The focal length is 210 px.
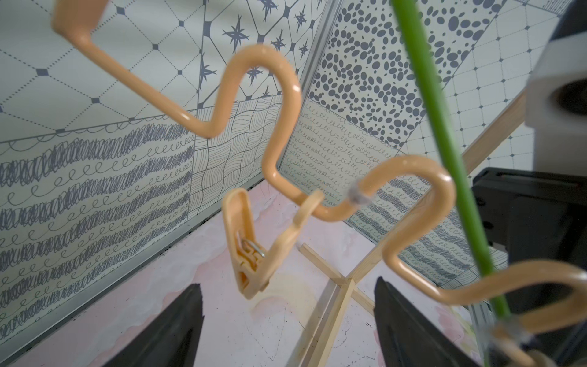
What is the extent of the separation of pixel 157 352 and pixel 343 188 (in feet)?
2.315

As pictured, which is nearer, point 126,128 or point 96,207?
point 126,128

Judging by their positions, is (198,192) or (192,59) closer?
(192,59)

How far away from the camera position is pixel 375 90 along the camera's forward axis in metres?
0.573

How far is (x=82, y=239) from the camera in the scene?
0.294 m

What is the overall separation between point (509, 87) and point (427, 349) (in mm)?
621

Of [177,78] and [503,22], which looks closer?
[177,78]

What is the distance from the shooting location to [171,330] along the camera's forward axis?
2.82 inches

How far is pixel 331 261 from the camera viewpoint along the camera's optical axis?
54.9 centimetres

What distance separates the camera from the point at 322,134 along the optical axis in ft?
2.281

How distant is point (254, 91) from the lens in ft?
1.525

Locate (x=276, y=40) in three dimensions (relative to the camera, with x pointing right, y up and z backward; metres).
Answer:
(-0.028, 0.276, -0.440)

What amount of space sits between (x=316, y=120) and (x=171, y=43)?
1.615 ft

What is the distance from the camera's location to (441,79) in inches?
19.45

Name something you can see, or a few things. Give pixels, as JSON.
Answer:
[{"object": "clothes hanger", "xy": [246, 260]}, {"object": "tan peg", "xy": [247, 242]}]

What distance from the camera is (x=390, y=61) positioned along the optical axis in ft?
1.748

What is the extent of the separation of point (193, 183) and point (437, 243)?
2.362 ft

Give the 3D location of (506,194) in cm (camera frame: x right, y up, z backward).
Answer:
(12.8, -0.9, -12.1)
